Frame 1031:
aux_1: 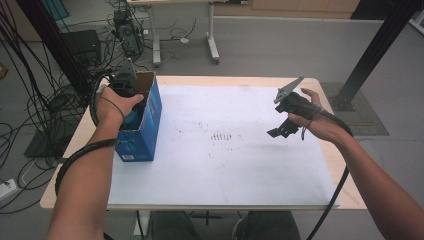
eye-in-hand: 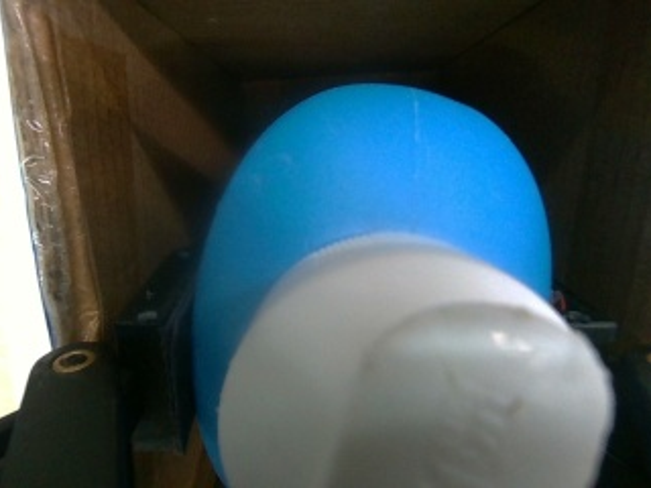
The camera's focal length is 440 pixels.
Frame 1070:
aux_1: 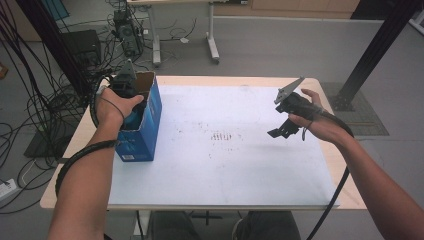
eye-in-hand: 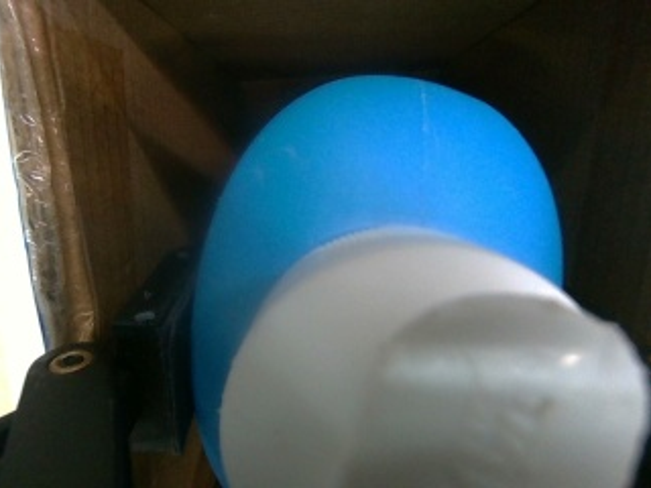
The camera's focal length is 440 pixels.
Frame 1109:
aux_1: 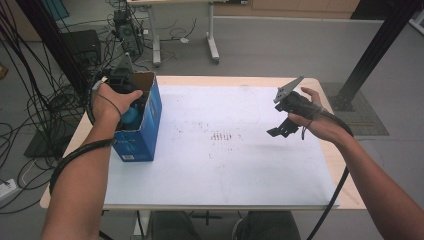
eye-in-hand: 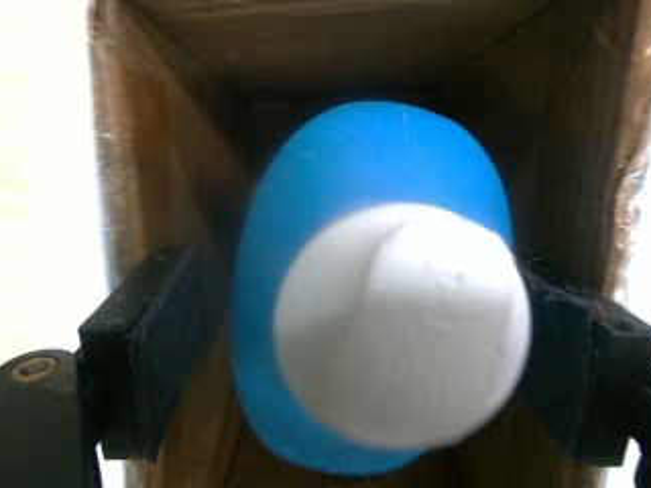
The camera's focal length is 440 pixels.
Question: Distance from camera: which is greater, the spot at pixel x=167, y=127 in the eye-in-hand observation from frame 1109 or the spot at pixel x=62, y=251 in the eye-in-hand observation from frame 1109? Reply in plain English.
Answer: Of the spot at pixel x=167, y=127 in the eye-in-hand observation from frame 1109 and the spot at pixel x=62, y=251 in the eye-in-hand observation from frame 1109, the camera is farther from the spot at pixel x=62, y=251 in the eye-in-hand observation from frame 1109.

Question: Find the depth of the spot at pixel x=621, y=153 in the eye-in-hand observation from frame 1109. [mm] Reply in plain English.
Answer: The camera sees the spot at pixel x=621, y=153 in the eye-in-hand observation from frame 1109 at a depth of 84 mm.

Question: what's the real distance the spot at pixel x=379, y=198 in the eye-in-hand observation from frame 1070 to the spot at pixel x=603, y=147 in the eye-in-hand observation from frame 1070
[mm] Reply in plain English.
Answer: Between the spot at pixel x=379, y=198 in the eye-in-hand observation from frame 1070 and the spot at pixel x=603, y=147 in the eye-in-hand observation from frame 1070, the distance is 46 mm.

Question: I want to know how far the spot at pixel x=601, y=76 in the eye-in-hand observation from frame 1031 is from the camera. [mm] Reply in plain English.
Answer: Relative to the camera, the spot at pixel x=601, y=76 in the eye-in-hand observation from frame 1031 sits at a depth of 88 mm.

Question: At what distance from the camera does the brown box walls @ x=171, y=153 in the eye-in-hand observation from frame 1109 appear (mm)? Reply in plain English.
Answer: The depth of the brown box walls @ x=171, y=153 in the eye-in-hand observation from frame 1109 is 108 mm.

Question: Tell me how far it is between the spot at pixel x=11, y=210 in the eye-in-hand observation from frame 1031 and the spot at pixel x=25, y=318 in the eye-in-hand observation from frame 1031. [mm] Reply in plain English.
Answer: A string stretched from the spot at pixel x=11, y=210 in the eye-in-hand observation from frame 1031 to the spot at pixel x=25, y=318 in the eye-in-hand observation from frame 1031 would measure 65 mm.

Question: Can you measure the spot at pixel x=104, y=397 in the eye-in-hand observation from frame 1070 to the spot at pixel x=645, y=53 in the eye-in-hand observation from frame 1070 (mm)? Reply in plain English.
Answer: The spot at pixel x=104, y=397 in the eye-in-hand observation from frame 1070 and the spot at pixel x=645, y=53 in the eye-in-hand observation from frame 1070 sit about 103 mm from each other.

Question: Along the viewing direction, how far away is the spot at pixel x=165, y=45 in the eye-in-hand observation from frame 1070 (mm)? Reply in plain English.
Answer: The spot at pixel x=165, y=45 in the eye-in-hand observation from frame 1070 has a depth from the camera of 98 mm.

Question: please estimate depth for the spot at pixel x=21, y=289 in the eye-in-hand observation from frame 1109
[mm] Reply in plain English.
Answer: Seen from the camera, the spot at pixel x=21, y=289 in the eye-in-hand observation from frame 1109 lies at a depth of 267 mm.

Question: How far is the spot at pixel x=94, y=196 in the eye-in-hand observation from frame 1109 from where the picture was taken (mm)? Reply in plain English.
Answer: From where the picture was taken, the spot at pixel x=94, y=196 in the eye-in-hand observation from frame 1109 is about 252 mm away.

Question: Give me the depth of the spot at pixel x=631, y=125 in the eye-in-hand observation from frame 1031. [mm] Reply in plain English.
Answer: The distance from the camera to the spot at pixel x=631, y=125 in the eye-in-hand observation from frame 1031 is 80 mm.

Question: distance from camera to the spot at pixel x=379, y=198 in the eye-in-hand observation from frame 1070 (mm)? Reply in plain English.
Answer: The spot at pixel x=379, y=198 in the eye-in-hand observation from frame 1070 has a depth from the camera of 77 mm.

